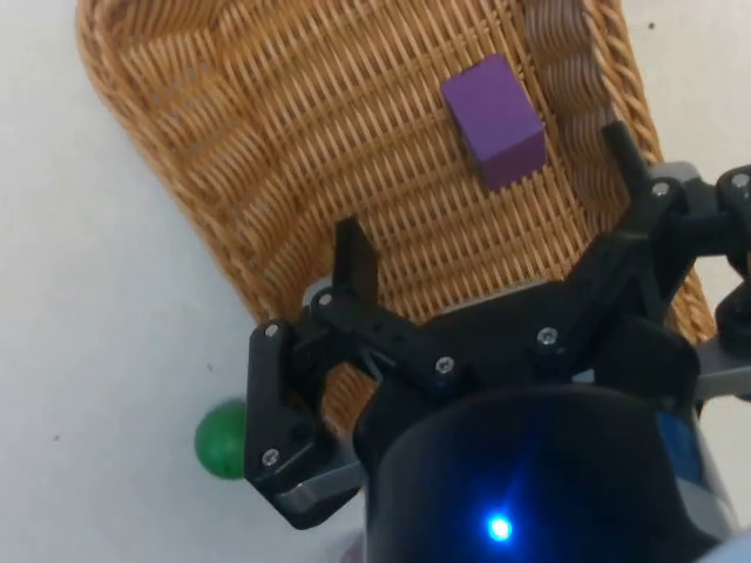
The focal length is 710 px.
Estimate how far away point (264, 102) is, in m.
0.333
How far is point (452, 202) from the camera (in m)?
0.357
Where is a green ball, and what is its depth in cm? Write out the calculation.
Pixel: (220, 433)
Endpoints: (220, 405), (220, 477)
Apparent size = 477 - 405 = 72 px
Real size ≈ 4.1 cm
Distance = focal length * real size / apparent size = 710 * 4.1 / 72 = 40.4 cm
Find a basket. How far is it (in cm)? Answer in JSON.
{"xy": [285, 117], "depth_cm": 33.5}
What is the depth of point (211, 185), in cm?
31.2
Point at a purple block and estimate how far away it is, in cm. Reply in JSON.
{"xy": [494, 112], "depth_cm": 30.6}
